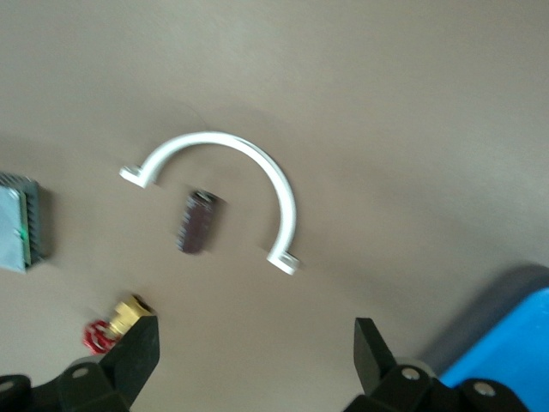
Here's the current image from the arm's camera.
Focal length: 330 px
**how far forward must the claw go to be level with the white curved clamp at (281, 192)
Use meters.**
Still 0.154 meters.

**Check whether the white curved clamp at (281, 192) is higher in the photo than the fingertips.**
Yes.

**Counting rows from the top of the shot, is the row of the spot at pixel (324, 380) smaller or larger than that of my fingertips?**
The row number is larger for the spot at pixel (324, 380).

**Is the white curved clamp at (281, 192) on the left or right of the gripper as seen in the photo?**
Looks like right.

